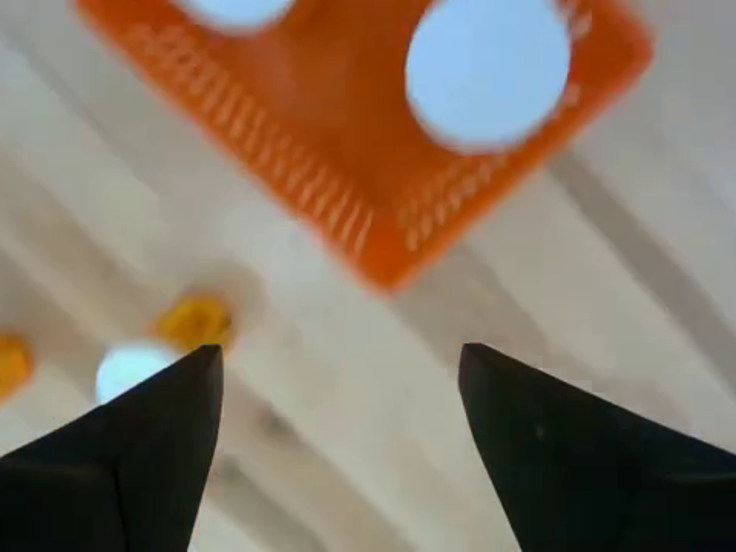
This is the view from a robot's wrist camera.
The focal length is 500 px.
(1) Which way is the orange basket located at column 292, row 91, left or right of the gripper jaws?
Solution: It's left for the orange basket located at column 292, row 91.
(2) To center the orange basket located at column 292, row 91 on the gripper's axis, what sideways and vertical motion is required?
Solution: It's 15 mm to the left and 59 mm up in the gripper's frame.
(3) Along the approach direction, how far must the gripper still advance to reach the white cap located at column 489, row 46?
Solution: 55 mm along the approach axis.
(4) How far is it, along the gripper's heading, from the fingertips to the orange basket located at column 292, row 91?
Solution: Roughly 132 mm.
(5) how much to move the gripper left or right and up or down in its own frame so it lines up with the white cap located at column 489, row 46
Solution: To line the gripper up with the white cap located at column 489, row 46 in its own frame, it should move 42 mm to the right and 70 mm up.
